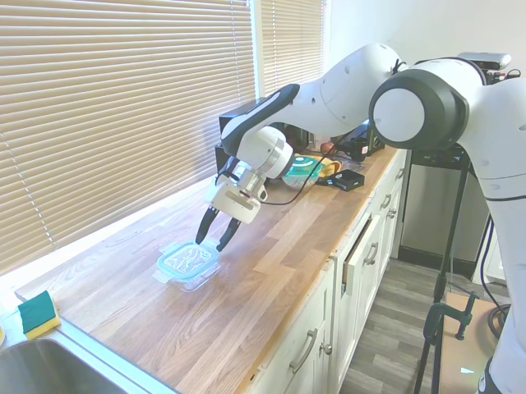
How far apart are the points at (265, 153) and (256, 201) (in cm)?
19.2
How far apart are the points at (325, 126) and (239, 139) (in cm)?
20.5
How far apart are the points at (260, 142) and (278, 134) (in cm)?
11.0
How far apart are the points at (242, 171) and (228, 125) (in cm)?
13.8
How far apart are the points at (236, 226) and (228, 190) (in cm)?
13.3
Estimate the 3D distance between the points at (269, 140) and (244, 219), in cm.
25.7
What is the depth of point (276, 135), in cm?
80.8
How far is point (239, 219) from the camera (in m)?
0.899
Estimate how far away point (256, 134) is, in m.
0.722
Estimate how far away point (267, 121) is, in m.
0.645
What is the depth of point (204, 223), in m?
0.814
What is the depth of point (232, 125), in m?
0.718
